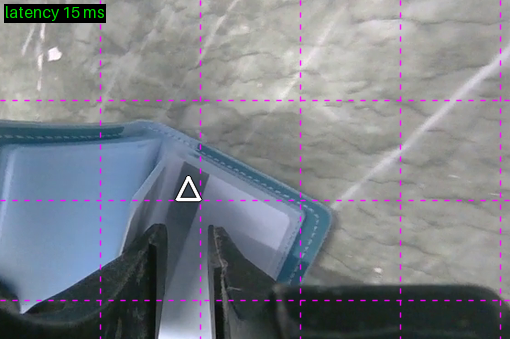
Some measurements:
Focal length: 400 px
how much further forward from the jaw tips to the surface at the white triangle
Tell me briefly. It's 17 millimeters.
